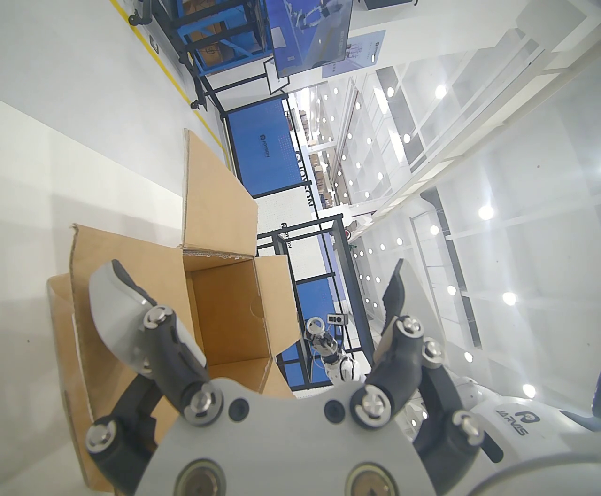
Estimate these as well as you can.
Prompt: From the camera's point of view, is the spot at pixel [515, 207] or the spot at pixel [214, 77] farther away?
Response: spot at pixel [515, 207]

Prompt: Let me know the depth of the spot at pixel [435, 64]. Report lengths in meters.
Response: 3.61

Prompt: Depth of the spot at pixel [444, 75] from the viewer? Report lengths in meters.
Response: 3.64

Prompt: depth of the spot at pixel [308, 371]
Report lengths in meters.
Response: 1.15

Prompt: Is it more than 1.4 metres from the camera to the spot at pixel [454, 46]? (Y/N)
Response: Y

Prompt: So how far away from us is the spot at pixel [151, 58] in this picture? Report lengths in meters.
Response: 1.69

Prompt: how far away is the spot at pixel [151, 58] from the spot at pixel [308, 371]
Report lengths in meters.
Response: 2.54

Prompt: What's the length of the vector from the spot at pixel [435, 64] to the spot at pixel [444, 75]? Report lengths in meters.
Response: 0.25

